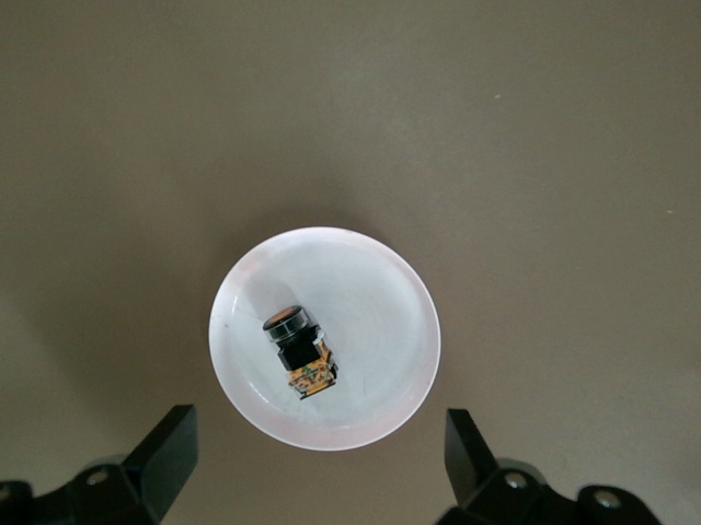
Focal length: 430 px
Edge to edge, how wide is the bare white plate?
around 18.5 cm
